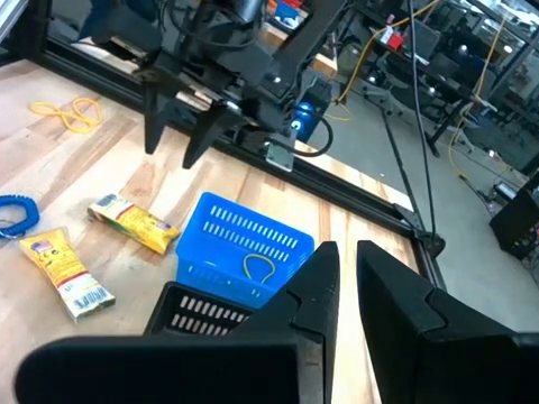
Question: How much approach distance remains between the fingertips and the slotted blue plastic tray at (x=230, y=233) (centimetres)? A rough figure will do.
Answer: 33 cm

Question: Could you tell me how far to the left or right the slotted blue plastic tray is from the fingers (centimetres)? A rough figure will do.
Answer: Left 13 cm

Question: Exercise: find the lateral displacement from the fingertips to the yellow crayon packet at (x=113, y=209). Give it in centimetres. A rough figure will do.
Answer: Left 24 cm

Question: Given the gripper's current pointing direction, how far ahead of the fingertips is the yellow crayon packet at (x=113, y=209) (centimetres)? A rough figure will do.
Answer: 28 cm

